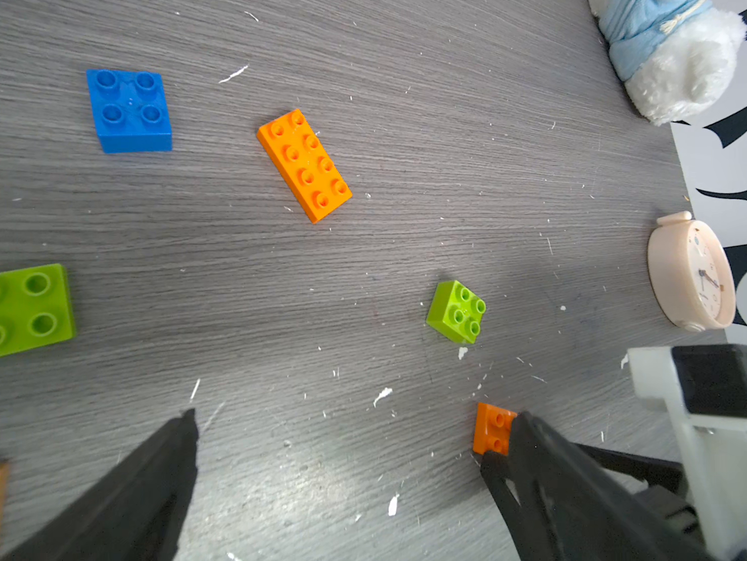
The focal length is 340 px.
Q1. If the picture were mirrored vertically, on which side of the blue square brick at <128, 102> would the orange brick at <290, 142> show up, left or right?
A1. right

Q2. Shifting the blue square brick at <128, 102> which way, left or right in the camera view, would widen the horizontal gap between it and the orange brick at <290, 142>?
A2. left

